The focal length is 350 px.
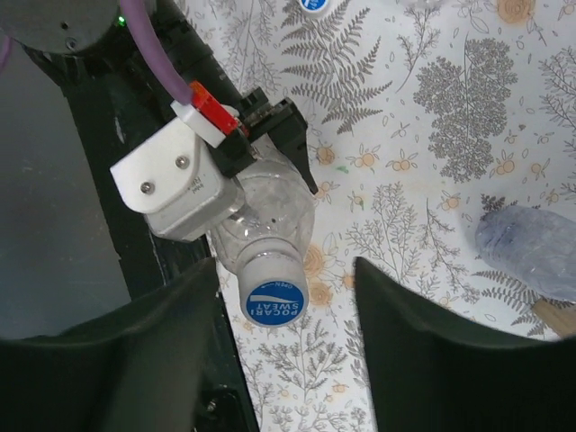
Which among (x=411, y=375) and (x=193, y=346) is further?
(x=193, y=346)

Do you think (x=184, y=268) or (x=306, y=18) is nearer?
(x=306, y=18)

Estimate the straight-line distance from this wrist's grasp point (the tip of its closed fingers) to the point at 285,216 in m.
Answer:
0.036

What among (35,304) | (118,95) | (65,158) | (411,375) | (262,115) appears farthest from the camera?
(35,304)

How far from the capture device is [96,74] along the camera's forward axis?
0.403m

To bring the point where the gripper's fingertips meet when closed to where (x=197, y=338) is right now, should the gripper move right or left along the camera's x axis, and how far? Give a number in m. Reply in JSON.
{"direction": "left", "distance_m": 0.027}

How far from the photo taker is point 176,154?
154mm

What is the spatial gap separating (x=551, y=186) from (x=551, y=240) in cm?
12.2

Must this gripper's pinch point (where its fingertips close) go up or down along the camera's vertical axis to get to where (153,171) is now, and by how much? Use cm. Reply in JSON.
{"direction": "up", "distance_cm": 4.1}

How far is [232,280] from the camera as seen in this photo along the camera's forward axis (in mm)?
416

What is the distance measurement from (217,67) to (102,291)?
1.191 feet

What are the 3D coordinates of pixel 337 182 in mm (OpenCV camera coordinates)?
(51, -39, 371)

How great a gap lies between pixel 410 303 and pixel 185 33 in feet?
0.648

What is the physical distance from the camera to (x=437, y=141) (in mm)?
344

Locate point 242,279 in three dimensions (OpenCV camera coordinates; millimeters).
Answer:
(-20, 26, 154)

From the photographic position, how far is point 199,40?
21.5 cm

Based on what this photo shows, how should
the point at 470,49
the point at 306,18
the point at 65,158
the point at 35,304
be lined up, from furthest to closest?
the point at 35,304, the point at 65,158, the point at 306,18, the point at 470,49

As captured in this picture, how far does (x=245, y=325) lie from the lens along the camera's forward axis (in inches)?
16.71

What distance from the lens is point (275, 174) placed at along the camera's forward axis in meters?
0.196

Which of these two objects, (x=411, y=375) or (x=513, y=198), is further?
(x=513, y=198)

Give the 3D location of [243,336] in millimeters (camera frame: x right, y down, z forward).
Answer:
(-54, 141, 428)

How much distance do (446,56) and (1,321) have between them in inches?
25.98

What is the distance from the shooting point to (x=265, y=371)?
431 mm

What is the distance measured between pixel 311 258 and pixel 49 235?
1.133 ft

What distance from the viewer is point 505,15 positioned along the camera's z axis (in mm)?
314

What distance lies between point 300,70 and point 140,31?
0.885ft

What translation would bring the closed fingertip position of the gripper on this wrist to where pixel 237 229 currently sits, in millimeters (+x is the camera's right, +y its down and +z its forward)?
(-24, -15, 25)
